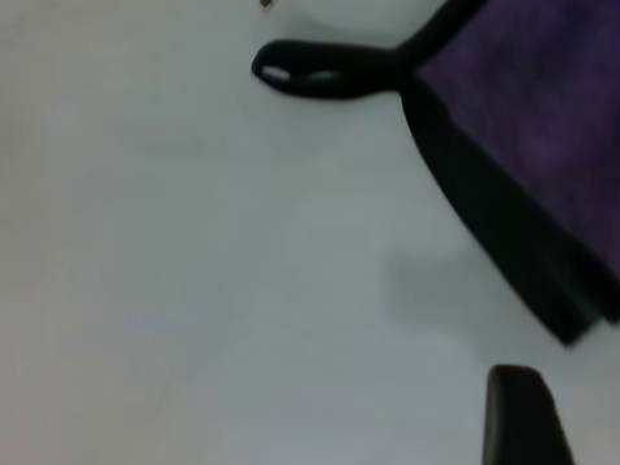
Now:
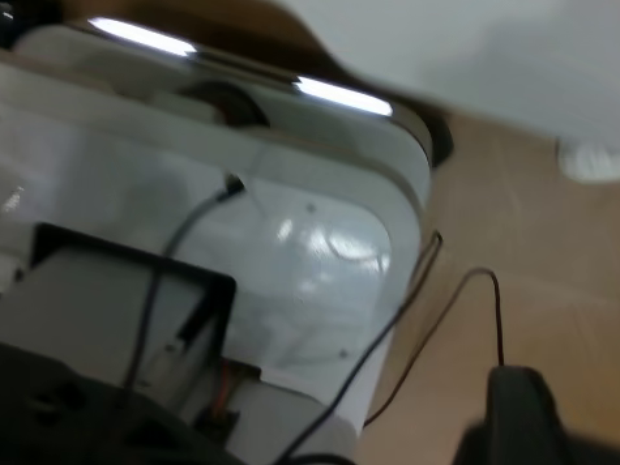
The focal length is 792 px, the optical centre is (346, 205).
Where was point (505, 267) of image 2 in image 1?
out of view
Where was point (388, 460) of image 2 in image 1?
out of view
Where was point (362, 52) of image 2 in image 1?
out of view
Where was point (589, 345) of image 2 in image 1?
out of view
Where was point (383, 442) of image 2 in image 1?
out of view
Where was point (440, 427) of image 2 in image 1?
out of view
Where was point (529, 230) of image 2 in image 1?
out of view
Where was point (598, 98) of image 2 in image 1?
out of view
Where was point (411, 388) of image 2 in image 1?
out of view
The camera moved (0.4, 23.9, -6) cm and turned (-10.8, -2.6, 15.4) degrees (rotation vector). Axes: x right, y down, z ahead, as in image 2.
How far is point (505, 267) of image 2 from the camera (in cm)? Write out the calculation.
In image 1: out of view, so can't triangulate
Depth by eye ≈ 111.1 cm
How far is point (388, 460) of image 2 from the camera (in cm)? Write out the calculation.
In image 1: out of view, so can't triangulate
Depth by eye ≈ 125.2 cm
